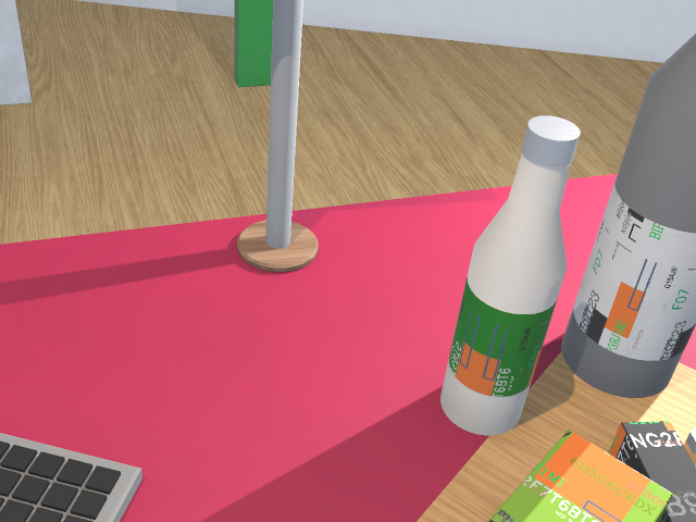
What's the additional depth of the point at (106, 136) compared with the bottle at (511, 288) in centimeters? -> 216.7
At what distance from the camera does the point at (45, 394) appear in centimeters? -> 58.9
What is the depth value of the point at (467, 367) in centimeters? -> 56.6
